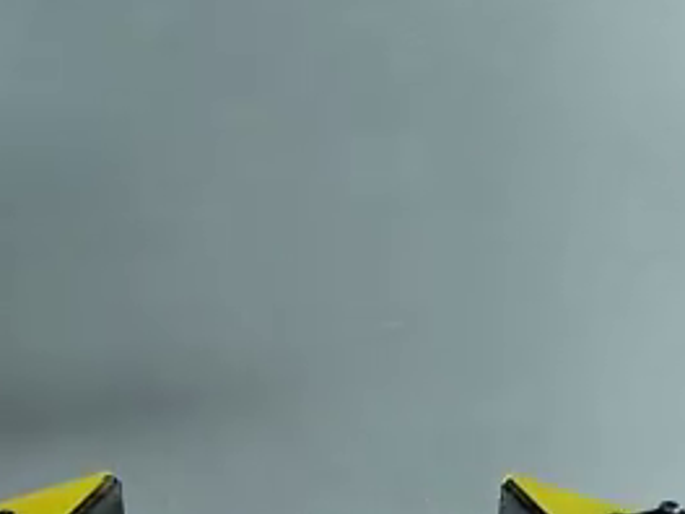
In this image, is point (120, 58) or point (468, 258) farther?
point (468, 258)

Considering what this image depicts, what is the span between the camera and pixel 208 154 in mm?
217

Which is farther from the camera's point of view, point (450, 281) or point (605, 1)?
point (605, 1)

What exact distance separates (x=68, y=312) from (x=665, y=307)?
1.093 feet

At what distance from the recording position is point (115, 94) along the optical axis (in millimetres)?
204

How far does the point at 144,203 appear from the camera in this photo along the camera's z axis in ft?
0.68

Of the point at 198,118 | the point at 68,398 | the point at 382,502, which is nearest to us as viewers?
the point at 68,398

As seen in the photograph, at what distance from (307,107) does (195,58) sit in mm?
52

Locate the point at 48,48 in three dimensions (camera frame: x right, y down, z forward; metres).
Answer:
(-0.120, -0.090, 0.194)

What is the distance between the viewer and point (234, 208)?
220 millimetres

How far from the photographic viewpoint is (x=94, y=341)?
0.651ft

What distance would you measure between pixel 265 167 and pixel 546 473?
21.7 cm

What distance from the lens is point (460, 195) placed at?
0.26 meters

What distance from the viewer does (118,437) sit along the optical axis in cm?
20.0

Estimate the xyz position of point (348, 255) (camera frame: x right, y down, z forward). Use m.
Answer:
(0.003, -0.001, 0.235)

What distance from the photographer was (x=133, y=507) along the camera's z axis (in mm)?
200

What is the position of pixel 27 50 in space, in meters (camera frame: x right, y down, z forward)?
(-0.129, -0.089, 0.191)

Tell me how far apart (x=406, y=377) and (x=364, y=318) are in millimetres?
34

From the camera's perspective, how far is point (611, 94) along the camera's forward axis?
296 millimetres

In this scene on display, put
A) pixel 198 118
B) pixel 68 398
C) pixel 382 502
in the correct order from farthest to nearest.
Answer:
pixel 382 502 → pixel 198 118 → pixel 68 398

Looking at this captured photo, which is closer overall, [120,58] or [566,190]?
[120,58]

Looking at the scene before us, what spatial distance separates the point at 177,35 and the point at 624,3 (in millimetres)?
287

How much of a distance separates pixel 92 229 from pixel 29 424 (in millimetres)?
83
